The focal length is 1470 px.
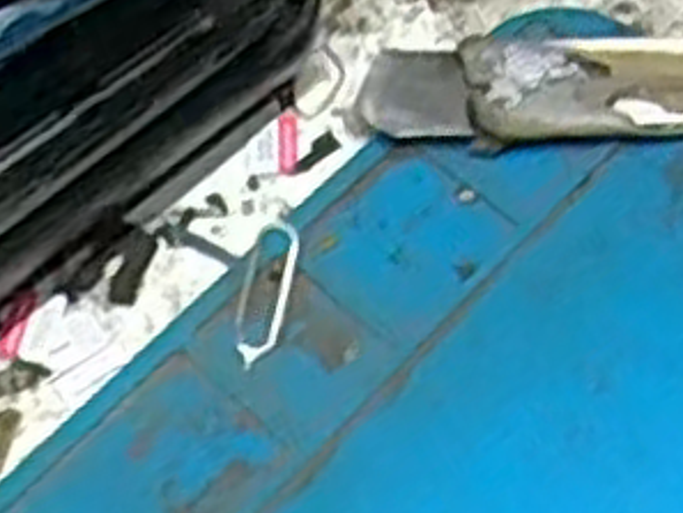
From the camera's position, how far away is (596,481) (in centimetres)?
23.4

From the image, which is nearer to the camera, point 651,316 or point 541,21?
point 651,316

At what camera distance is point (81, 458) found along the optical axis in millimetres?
241

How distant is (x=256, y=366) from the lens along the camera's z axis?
0.248 meters

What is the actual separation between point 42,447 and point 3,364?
0.054ft

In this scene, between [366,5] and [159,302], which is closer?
[159,302]

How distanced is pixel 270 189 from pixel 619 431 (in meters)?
0.075

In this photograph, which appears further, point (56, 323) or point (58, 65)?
point (56, 323)

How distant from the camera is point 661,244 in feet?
0.833

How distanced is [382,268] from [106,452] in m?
0.054

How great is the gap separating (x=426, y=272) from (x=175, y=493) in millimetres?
55

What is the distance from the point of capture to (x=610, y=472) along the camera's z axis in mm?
234

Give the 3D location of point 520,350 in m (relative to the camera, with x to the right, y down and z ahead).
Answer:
(0.030, 0.016, 0.245)

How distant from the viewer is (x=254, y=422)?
24.3cm

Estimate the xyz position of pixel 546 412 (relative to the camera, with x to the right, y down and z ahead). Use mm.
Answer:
(33, 25, 239)

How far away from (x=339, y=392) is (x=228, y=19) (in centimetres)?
6.3

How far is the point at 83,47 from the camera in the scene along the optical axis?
0.222 m

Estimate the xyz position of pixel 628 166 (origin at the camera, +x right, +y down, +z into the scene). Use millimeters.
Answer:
(51, -16, 260)

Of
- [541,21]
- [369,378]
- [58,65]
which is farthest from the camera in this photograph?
[541,21]

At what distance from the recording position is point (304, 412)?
9.56 inches

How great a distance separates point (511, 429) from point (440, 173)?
0.050 meters

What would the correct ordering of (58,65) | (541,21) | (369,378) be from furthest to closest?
(541,21), (369,378), (58,65)

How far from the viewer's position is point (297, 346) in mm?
250
